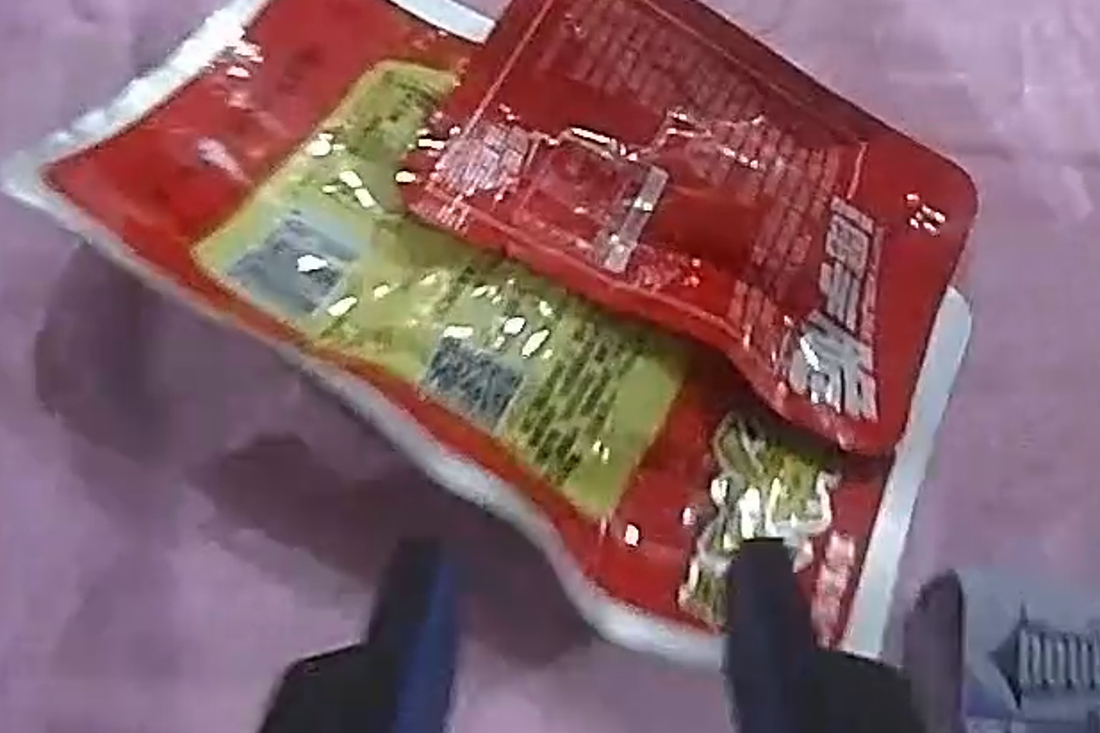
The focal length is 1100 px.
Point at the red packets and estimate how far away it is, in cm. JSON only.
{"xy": [571, 261], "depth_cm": 16.0}
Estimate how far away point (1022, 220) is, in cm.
18.4
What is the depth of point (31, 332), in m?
0.139
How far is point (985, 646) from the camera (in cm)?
13.5
